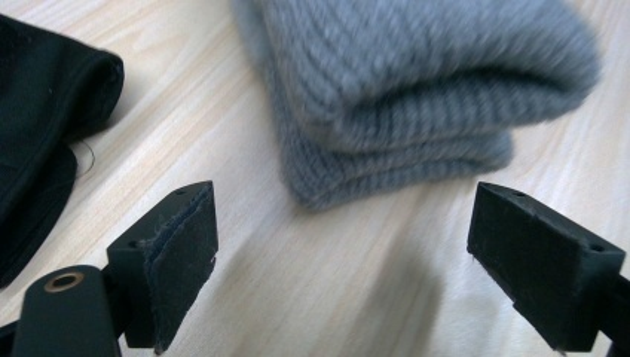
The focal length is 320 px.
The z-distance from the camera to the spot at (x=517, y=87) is 90 millimeters.
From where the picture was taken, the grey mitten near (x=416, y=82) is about 89 millimeters away.
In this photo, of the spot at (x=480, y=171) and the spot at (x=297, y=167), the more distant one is the spot at (x=480, y=171).
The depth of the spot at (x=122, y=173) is 129 millimeters.
